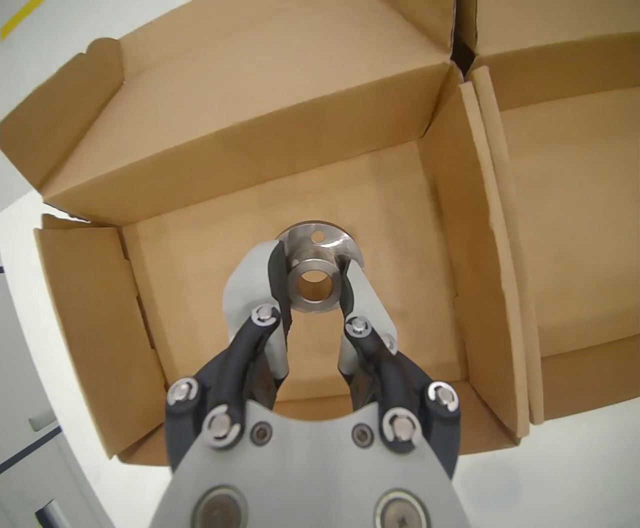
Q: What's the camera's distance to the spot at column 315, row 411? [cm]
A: 20.6 cm
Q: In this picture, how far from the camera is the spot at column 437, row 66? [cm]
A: 12.3 cm
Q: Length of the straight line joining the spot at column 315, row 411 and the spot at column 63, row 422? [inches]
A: 14.1 in
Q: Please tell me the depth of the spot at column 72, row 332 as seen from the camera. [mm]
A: 185 mm
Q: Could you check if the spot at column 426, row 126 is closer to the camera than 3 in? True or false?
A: False
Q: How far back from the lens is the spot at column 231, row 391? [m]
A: 0.064 m
